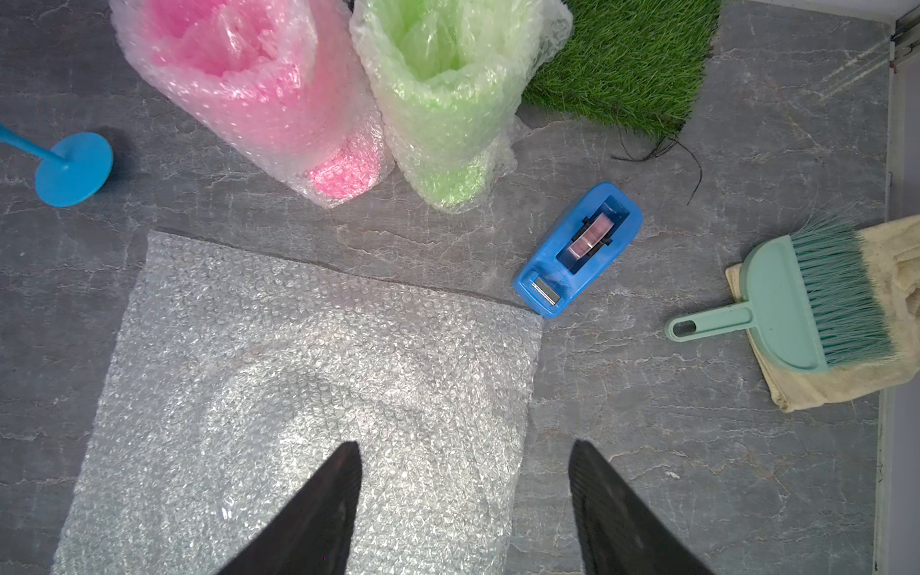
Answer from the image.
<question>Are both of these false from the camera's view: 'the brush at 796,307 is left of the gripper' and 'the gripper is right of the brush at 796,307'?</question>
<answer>Yes.</answer>
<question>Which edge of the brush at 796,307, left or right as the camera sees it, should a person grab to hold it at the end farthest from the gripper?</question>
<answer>Right.</answer>
